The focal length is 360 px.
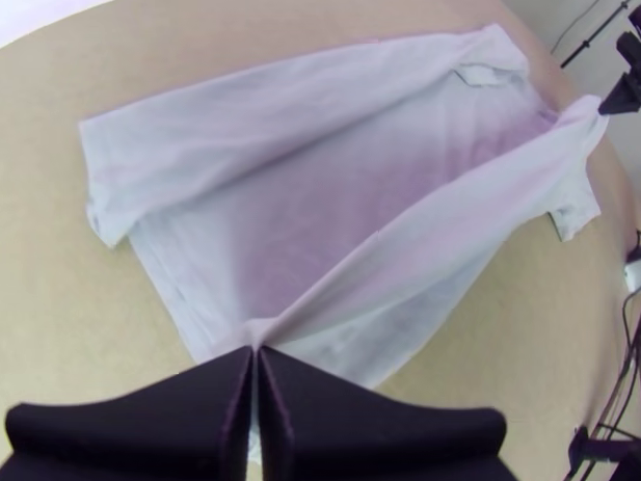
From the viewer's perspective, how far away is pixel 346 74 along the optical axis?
347 mm

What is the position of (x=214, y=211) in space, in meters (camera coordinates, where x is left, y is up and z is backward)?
(0.076, 0.022, -0.253)

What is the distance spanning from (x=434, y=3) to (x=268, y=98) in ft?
1.400

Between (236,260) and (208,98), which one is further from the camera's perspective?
(208,98)

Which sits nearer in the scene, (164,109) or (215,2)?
(164,109)

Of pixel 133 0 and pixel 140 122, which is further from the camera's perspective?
pixel 133 0

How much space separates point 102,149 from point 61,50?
0.493 feet

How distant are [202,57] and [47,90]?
15.2 cm

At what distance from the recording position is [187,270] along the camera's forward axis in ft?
0.764

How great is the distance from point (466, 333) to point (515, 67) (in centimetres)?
44.6

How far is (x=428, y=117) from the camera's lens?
365mm

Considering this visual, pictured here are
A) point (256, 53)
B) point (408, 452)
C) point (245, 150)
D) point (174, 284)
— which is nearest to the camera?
point (408, 452)

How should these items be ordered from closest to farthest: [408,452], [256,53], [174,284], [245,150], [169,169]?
[408,452] < [174,284] < [169,169] < [245,150] < [256,53]

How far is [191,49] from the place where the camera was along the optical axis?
0.299 metres

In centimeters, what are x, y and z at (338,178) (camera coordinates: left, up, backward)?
(-1.5, 5.2, -29.8)

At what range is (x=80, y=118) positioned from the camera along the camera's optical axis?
240 millimetres

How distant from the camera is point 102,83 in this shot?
0.257 m

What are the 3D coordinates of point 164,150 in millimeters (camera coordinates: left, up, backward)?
(119, 73, -256)

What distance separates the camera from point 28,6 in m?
0.225

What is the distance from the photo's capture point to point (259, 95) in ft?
0.993

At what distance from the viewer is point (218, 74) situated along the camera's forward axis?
297 mm

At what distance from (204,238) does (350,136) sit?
0.162 meters

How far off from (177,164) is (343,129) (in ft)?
0.496
